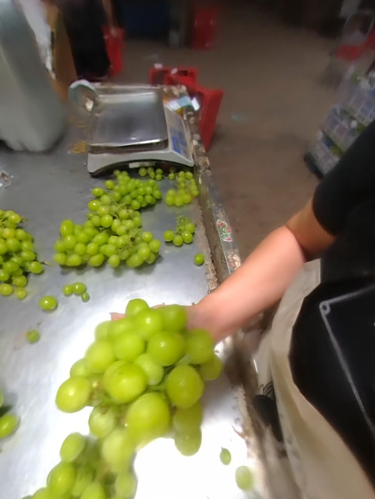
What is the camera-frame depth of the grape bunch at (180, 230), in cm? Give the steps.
Edges: (163, 233), (194, 233)
Actual size across the view ≈ 7.9 cm
Size in pixels = 194 - 163 = 31 px
Focal length ≈ 240 px
Depth = focal length × actual size / size in pixels = 240 × 7.9 / 31 = 61.2 cm
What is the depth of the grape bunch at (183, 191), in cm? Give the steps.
Edges: (181, 170), (181, 206)
Actual size across the view ≈ 11.1 cm
Size in pixels = 206 - 170 = 36 px
Depth = focal length × actual size / size in pixels = 240 × 11.1 / 36 = 74.0 cm
